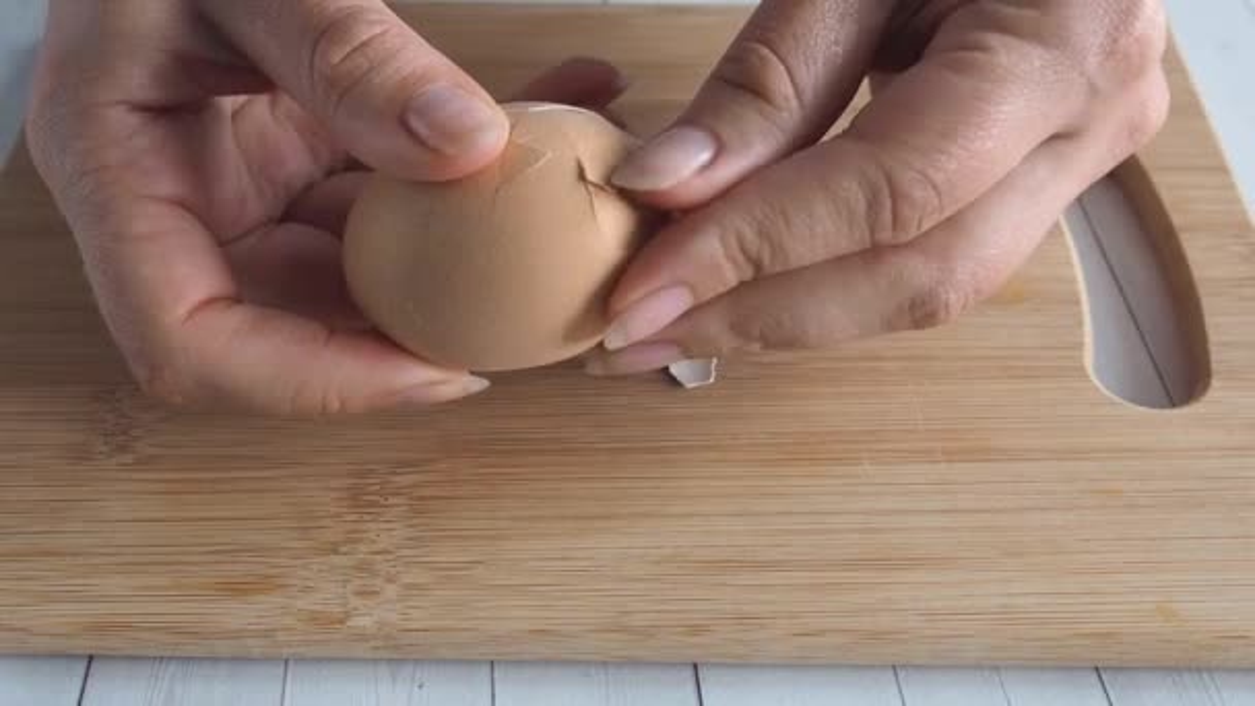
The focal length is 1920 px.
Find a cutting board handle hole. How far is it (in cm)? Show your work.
Position in the image: (1138, 294)
Edge pixels: (1111, 172), (1165, 407)
Size in pixels = sqrt((1165 - 1111)^2 + (407 - 172)^2) = 241 px
True size ≈ 5.1 cm
Distance from the camera = focal length * true size / size in pixels = 1920 * 5.1 / 241 = 40.6 cm
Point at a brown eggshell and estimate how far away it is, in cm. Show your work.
Position in the image: (502, 248)
Edge pixels: (366, 314), (634, 141)
Size in pixels = sqrt((634 - 366)^2 + (314 - 141)^2) = 319 px
True size ≈ 5.2 cm
Distance from the camera = focal length * true size / size in pixels = 1920 * 5.2 / 319 = 31.3 cm
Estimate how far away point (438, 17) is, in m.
0.46
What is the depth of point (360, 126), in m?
0.30
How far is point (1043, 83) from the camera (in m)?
0.32
